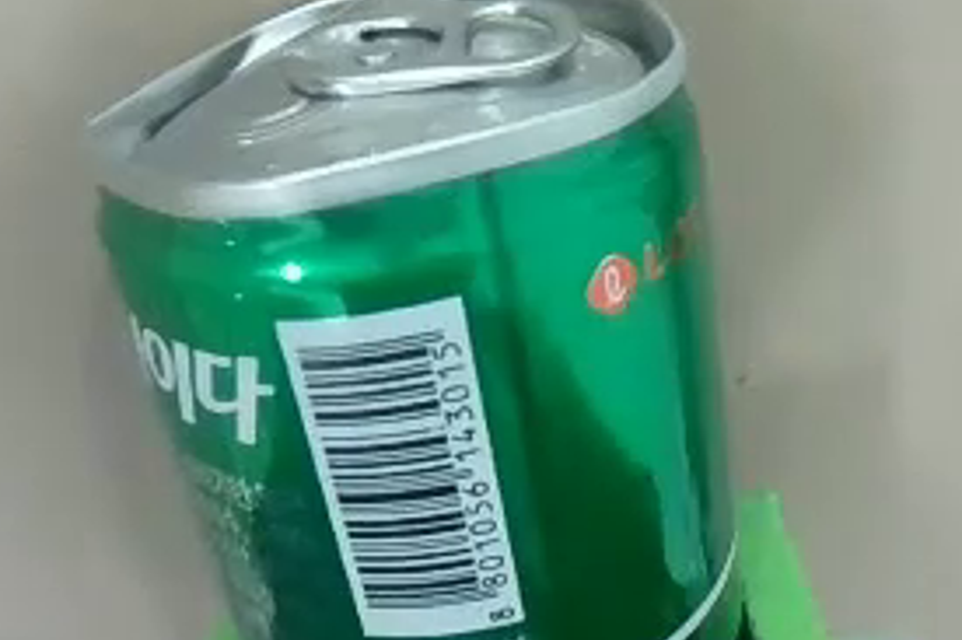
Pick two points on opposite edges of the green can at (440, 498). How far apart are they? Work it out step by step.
Real span ≈ 4.4 cm
Endpoints: (211, 534), (723, 455)
Span in the image = √((723 − 211)² + (534 − 455)²) = 518 px
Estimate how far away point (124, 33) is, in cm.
12.1
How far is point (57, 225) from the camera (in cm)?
12.5
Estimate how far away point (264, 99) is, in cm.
9.9
